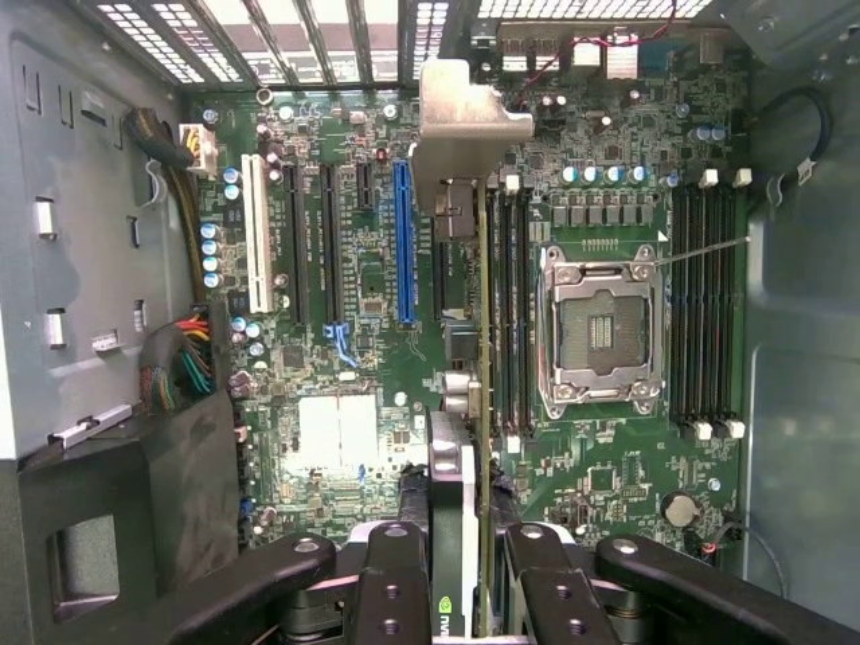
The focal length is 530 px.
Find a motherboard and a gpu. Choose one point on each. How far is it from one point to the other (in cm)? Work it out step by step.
Motherboard: pixel (350, 432), depth ≈ 31.1 cm
Gpu: pixel (454, 492), depth ≈ 12.8 cm
Difference across the image ≈ 5.7 cm
Depth difference = 31.1 - 12.8 = 18.3 cm
Total distance = sqrt(difference across the image^2 + depth difference^2) = sqrt(5.7^2 + 18.3^2) = 19.2 cm
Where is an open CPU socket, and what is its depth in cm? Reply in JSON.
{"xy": [599, 329], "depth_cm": 31.4}
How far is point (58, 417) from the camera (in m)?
0.183
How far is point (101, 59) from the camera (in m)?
0.218
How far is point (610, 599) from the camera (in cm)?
9.4
